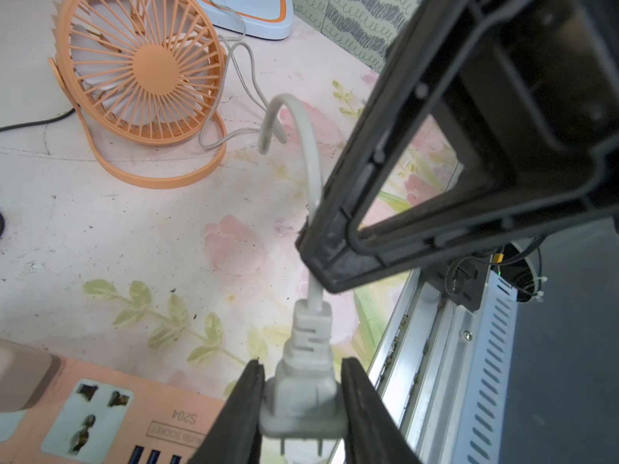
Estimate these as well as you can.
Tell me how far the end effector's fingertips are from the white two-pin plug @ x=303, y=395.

0.014 m

